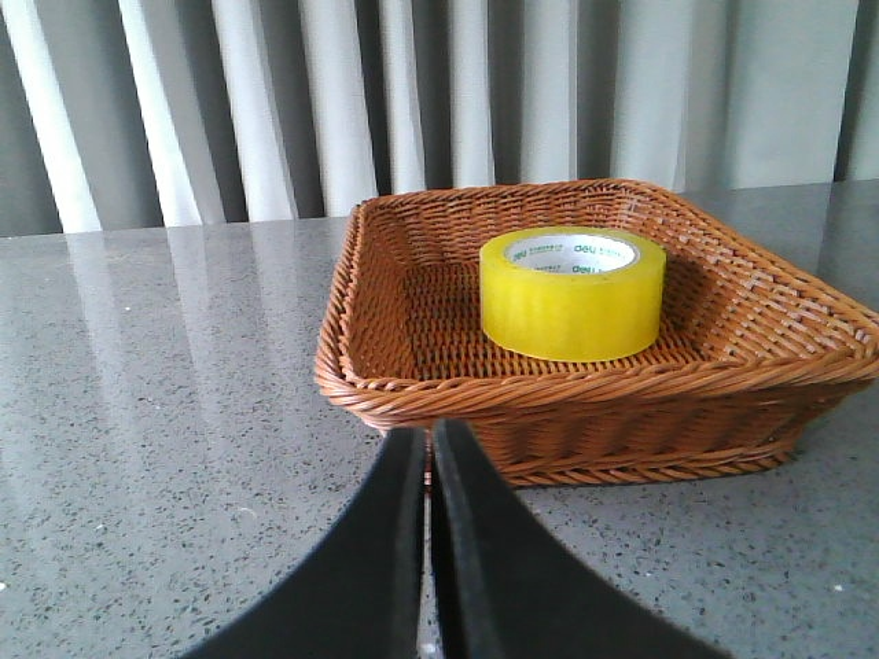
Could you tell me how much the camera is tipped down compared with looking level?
25°
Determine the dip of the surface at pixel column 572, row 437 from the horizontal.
63°
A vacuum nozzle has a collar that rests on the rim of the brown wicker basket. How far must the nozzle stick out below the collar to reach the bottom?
6.0 cm
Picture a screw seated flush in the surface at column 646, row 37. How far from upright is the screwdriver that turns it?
86°
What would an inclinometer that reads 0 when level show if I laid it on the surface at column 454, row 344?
1°
